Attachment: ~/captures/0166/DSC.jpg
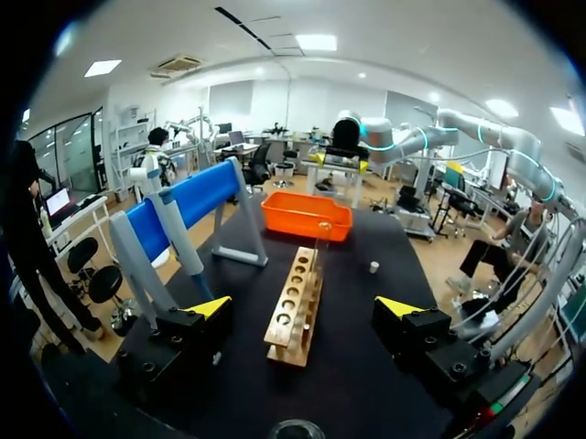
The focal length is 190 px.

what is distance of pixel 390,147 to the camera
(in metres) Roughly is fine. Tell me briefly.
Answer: The camera is 0.6 metres from pixel 390,147.
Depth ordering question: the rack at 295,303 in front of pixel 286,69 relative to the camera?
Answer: Yes
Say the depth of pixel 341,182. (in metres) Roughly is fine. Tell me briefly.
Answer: Maybe 3.5 metres.
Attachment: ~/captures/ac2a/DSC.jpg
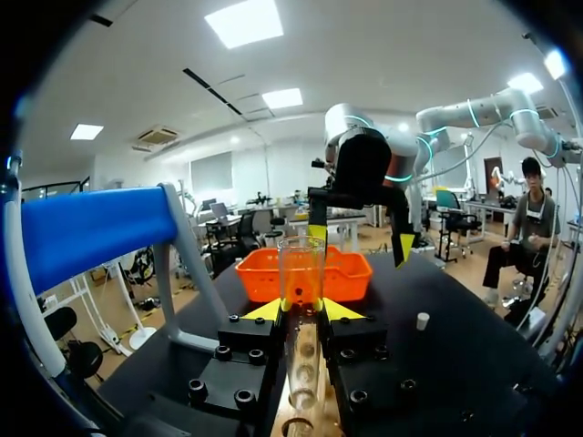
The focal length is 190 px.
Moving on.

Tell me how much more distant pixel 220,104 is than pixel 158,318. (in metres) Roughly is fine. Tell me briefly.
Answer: Around 1.1 metres deeper.
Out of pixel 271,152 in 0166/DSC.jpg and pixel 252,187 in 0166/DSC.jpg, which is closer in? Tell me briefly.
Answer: Going with pixel 252,187 in 0166/DSC.jpg.
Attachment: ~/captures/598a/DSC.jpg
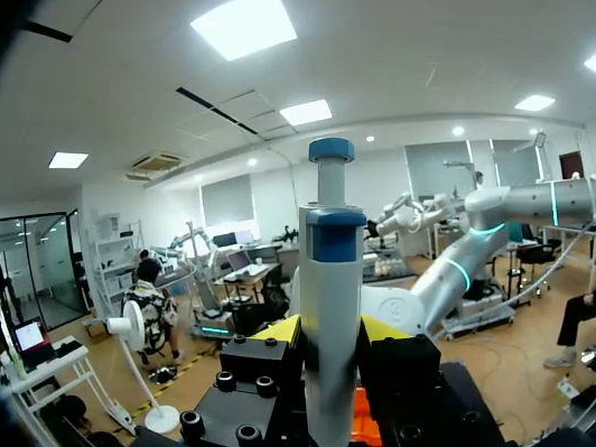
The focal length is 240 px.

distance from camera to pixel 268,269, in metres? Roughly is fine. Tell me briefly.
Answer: Estimated at 2.5 metres.
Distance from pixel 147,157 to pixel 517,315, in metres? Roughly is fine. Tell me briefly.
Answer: I get 5.2 metres.
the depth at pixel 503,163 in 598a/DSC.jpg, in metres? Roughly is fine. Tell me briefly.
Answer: That's 3.9 metres.
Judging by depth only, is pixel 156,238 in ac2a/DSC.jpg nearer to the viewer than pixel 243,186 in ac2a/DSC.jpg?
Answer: Yes
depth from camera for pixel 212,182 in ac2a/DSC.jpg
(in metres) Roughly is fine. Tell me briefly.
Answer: I'd say 5.3 metres.
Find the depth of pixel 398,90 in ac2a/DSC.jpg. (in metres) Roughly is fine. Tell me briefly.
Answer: About 2.3 metres.
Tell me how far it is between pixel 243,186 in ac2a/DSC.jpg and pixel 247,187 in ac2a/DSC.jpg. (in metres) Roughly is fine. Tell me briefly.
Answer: It comes to 0.1 metres.
